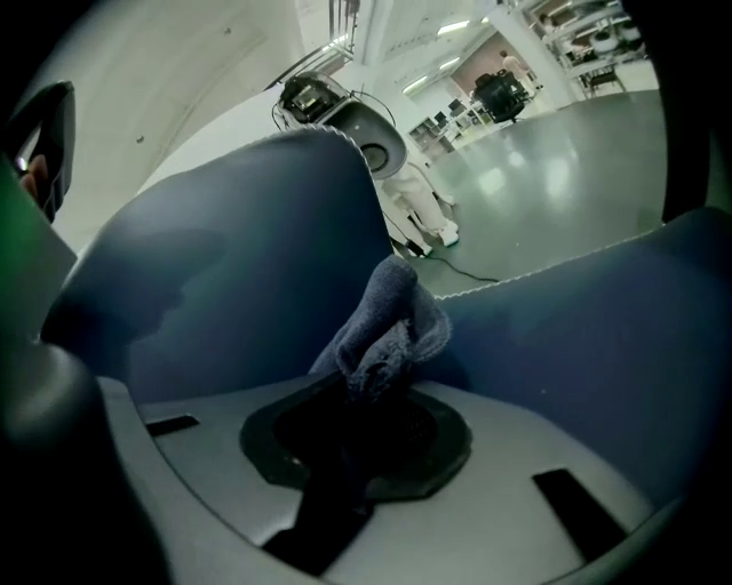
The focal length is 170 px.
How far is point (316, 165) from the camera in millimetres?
150

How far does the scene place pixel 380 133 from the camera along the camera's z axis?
667 mm

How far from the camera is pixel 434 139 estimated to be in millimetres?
3681

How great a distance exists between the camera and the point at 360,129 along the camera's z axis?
0.677m

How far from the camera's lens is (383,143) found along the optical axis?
684mm

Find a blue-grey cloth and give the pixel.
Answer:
(389, 318)

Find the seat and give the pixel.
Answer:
(594,333)

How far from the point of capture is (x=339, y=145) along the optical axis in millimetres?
152
